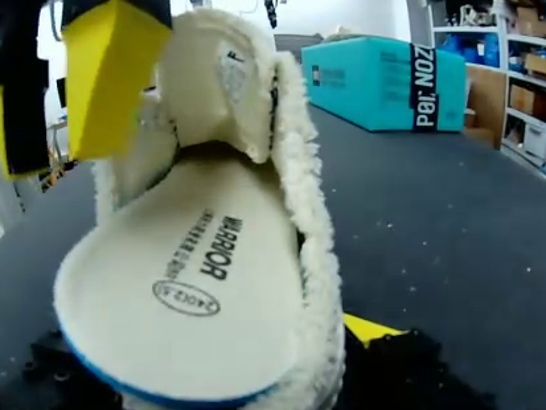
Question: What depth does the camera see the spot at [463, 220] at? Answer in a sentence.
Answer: The spot at [463, 220] sits 17.6 cm from the camera.

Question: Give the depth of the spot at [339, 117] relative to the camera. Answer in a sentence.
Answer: The spot at [339, 117] is at a depth of 50.9 cm.

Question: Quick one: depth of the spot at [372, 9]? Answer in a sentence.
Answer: The spot at [372, 9] has a depth from the camera of 305.5 cm.

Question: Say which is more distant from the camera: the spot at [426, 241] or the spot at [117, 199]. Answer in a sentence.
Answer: Comparing how far the spot at [426, 241] and the spot at [117, 199] are from the camera, the farther is the spot at [426, 241].

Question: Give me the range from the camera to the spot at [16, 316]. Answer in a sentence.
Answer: Measured from the camera, the spot at [16, 316] is 10.2 cm away.

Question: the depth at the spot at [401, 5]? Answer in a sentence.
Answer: Looking through the camera, the spot at [401, 5] is about 305.5 cm away.

